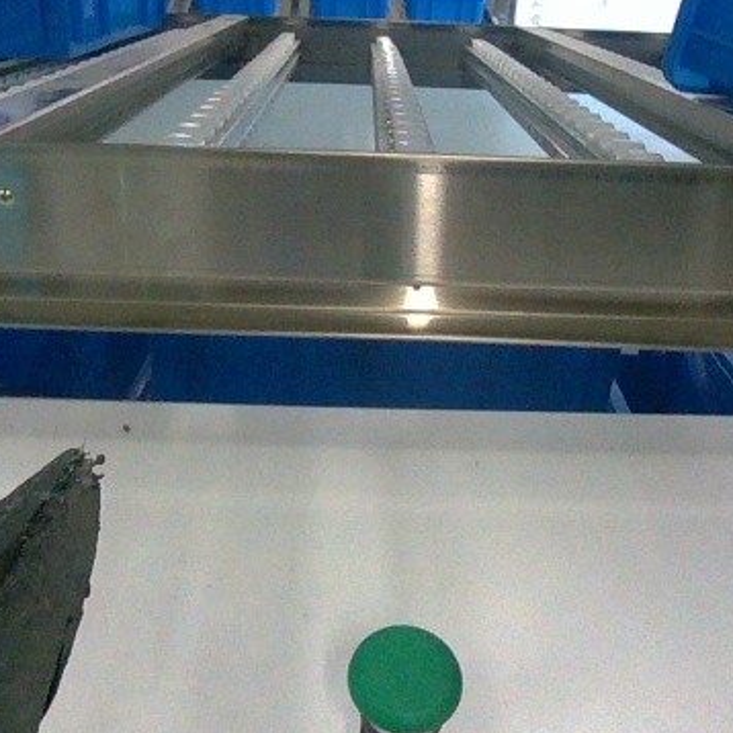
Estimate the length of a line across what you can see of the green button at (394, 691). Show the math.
Physical span ≈ 3.6 cm
Edges: (349, 682), (459, 705)
Span in pixels = sqrt((459 - 349)^2 + (705 - 682)^2) = 112 px
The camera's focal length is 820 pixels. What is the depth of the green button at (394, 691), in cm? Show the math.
Depth = focal length * physical span / span in pixels = 820 * 3.6 / 112 = 26.4 cm
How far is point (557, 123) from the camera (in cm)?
72.5
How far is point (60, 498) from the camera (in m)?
0.086
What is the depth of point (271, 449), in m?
0.471
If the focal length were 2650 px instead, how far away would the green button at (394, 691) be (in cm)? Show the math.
Depth = focal length * physical span / span in pixels = 2650 * 3.6 / 112 = 85.2 cm
